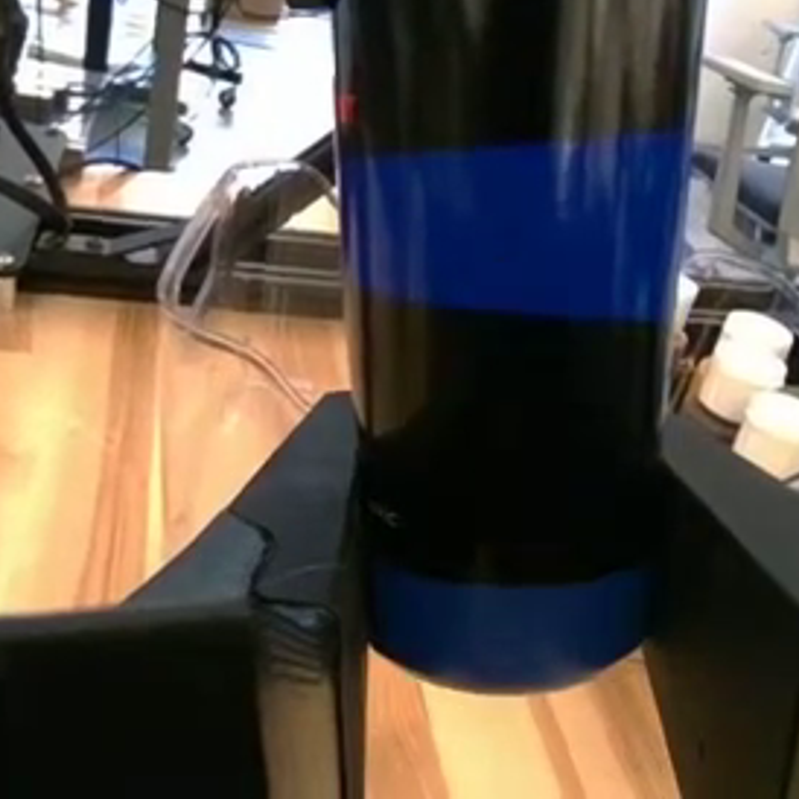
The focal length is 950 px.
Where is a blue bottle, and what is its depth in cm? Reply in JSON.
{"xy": [514, 188], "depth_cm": 7.4}
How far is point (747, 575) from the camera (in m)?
0.067
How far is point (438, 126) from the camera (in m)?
0.074
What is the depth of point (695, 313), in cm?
41.7
